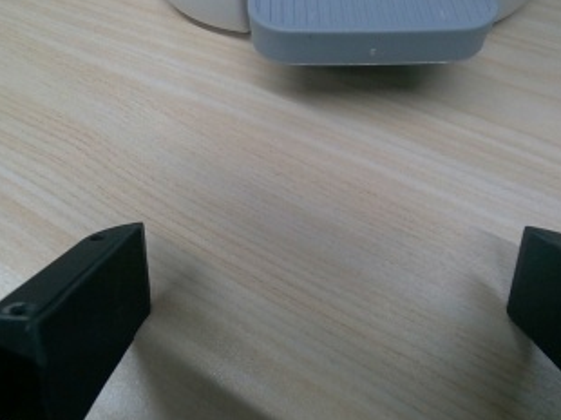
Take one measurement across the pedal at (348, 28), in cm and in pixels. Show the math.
Actual span ≈ 6.1 cm
Edge pixels: (252, 28), (489, 28)
Apparent span = 489 - 252 = 237 px
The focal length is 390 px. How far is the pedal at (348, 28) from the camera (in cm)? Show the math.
Distance = focal length × actual span / apparent span = 390 × 6.1 / 237 = 10.0 cm
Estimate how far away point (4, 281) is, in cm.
10.3
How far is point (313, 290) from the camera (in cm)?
10.2
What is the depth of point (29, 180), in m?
0.12
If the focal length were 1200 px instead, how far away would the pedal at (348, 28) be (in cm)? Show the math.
Distance = focal length × actual span / apparent span = 1200 × 6.1 / 237 = 30.9 cm
